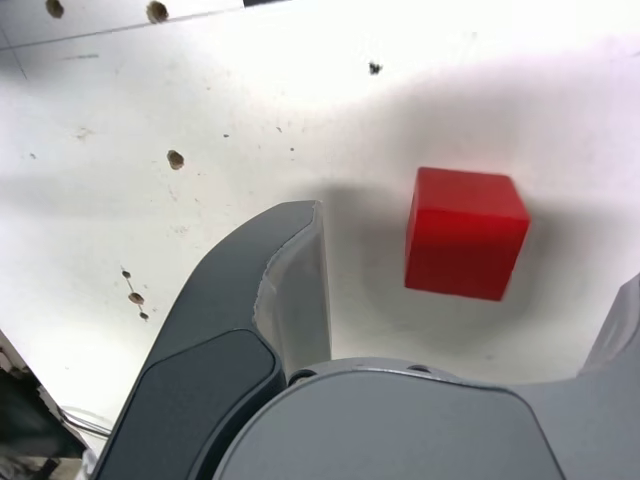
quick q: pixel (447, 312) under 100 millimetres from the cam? No
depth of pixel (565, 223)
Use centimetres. 17.5 centimetres
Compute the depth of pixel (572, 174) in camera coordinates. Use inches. 6.4 inches
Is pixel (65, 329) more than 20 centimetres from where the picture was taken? Yes
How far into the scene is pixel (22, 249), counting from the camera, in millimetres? 270 millimetres
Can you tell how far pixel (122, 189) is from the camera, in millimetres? 221 millimetres
